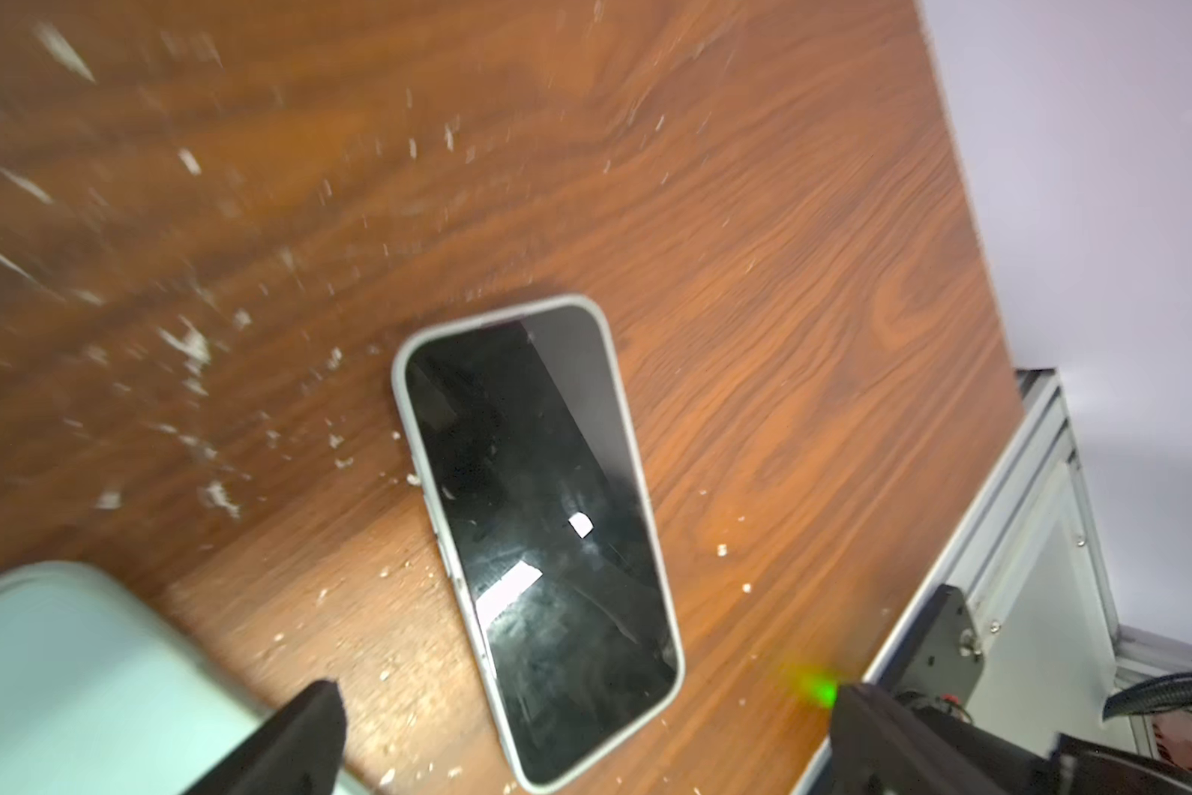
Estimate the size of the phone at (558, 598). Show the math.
True size ≈ 16.1 cm
Opposite edges: (490, 312), (598, 761)
Size in the image = √((598 − 490)² + (761 − 312)²) = 462 px
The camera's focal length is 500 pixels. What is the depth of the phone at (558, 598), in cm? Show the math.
Distance from the camera = focal length × true size / size in the image = 500 × 16.1 / 462 = 17.4 cm
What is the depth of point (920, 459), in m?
0.31
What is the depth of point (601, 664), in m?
0.19
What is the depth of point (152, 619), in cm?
12.3
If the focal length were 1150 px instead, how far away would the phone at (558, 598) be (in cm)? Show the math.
Distance from the camera = focal length × true size / size in the image = 1150 × 16.1 / 462 = 40.1 cm
